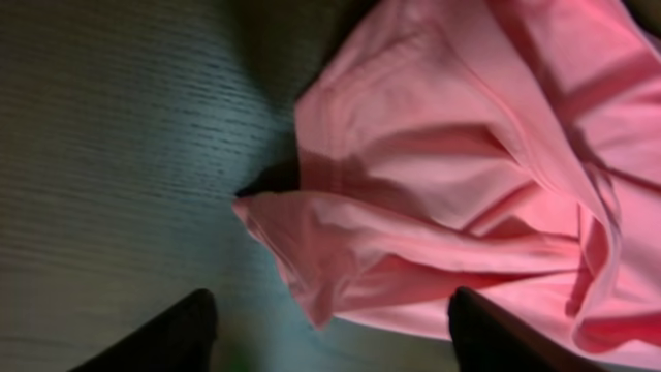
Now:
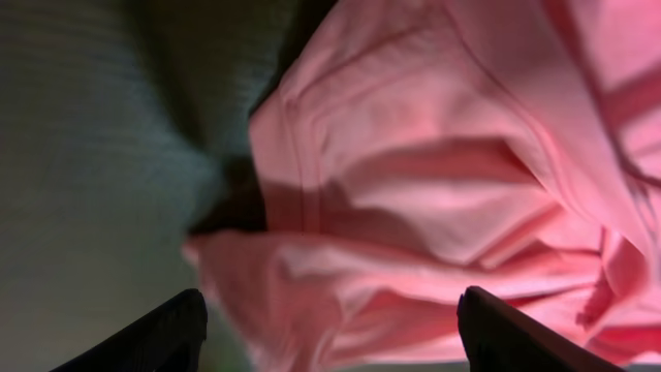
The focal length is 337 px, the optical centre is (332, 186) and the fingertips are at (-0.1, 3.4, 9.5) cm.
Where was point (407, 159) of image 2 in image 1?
[410, 138]
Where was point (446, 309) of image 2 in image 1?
[443, 273]
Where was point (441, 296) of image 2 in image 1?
[439, 261]
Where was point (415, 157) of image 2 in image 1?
[416, 137]
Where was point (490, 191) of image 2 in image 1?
[477, 168]
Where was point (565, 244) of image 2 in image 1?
[545, 226]
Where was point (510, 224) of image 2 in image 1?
[494, 198]
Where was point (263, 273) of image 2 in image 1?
[300, 217]
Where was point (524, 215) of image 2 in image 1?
[506, 190]
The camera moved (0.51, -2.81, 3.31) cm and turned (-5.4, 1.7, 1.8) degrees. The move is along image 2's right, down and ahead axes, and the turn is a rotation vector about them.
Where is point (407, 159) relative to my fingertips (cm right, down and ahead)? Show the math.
Match in image 1: (410, 138)
Lens distortion: small
Corrected for the turn = (410, 138) rotated by (5.4, -1.7, -1.8) degrees = (399, 103)
Parallax in y = 103 - 159 = -56 px
Pixels from centre = 103 - 186 = -83 px
Depth = (focal length · move down - pixels from centre · move ahead) / parallax = (337 · (-2.81) - (-83) · 3.31) / (-56) = (-946.97 - (-274.73)) / (-56) = -672.24 / (-56) = 12.0 cm
Right of the camera = (x - centre x) · depth / focal length = (407 - 332) · 12.0 / 337 = 2.7 cm
Down from the camera = (y - centre y) · depth / focal length = (159 - 186) · 12.0 / 337 = -1.0 cm
From the fingertips = (right, down, depth) - fingertips = (2.7, -1.0, 12.0) - (-0.1, 3.4, 9.5) = (2.8, -4.4, 2.5) cm
Would closing now pinch that exact spot? no
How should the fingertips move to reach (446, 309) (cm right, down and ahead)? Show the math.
Match in image 1: (443, 273)
Lens distortion: small
Corrected for the turn = (443, 273) rotated by (5.4, -1.7, -1.8) degrees = (432, 236)
Parallax in y = 236 - 309 = -73 px
Pixels from centre = 236 - 186 = 50 px
Depth = (focal length · move down - pixels from centre · move ahead) / parallax = (337 · (-2.81) - 50 · 3.31) / (-73) = (-946.97 - 165.5) / (-73) = -1112.47 / (-73) = 15.2 cm
Right of the camera = (x - centre x) · depth / focal length = (446 - 332) · 15.2 / 337 = 5.1 cm
Down from the camera = (y - centre y) · depth / focal length = (309 - 186) · 15.2 / 337 = 5.5 cm
From the fingertips = (right, down, depth) - fingertips = (5.1, 5.5, 15.2) - (-0.1, 3.4, 9.5) = (5.2, 2.1, 5.7) cm
Would closing now pinch that exact spot? no
